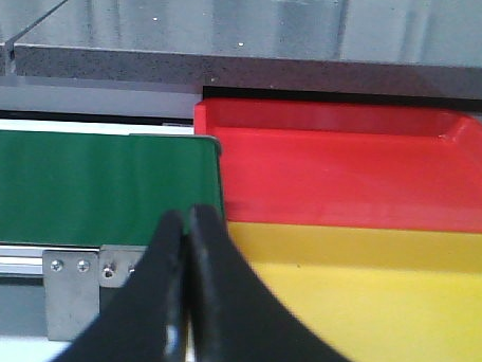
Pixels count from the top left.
Input: How much approach distance remains between the fingertips and the yellow tray located at <403, 301>?
Output: approx. 19.9 centimeters
Input: Aligning with the yellow tray located at <403, 301>. Lateral correction? Vertical correction?
Output: right by 14.9 centimeters and down by 18.5 centimeters
